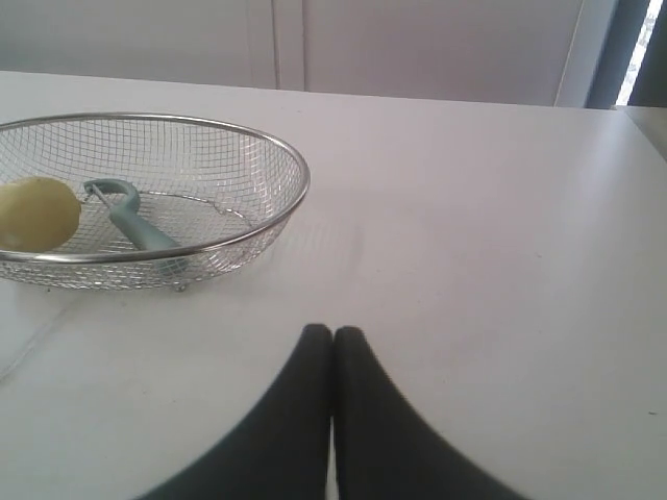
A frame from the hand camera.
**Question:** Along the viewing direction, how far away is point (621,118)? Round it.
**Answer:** approx. 66 centimeters

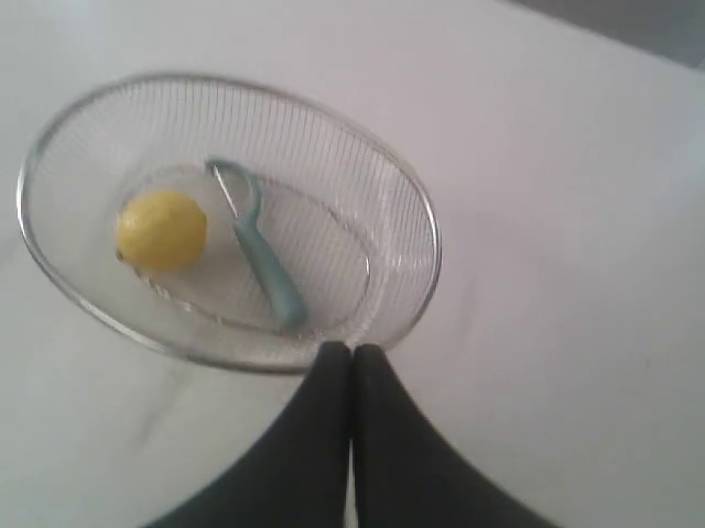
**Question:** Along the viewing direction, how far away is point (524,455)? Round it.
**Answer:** approx. 40 centimeters

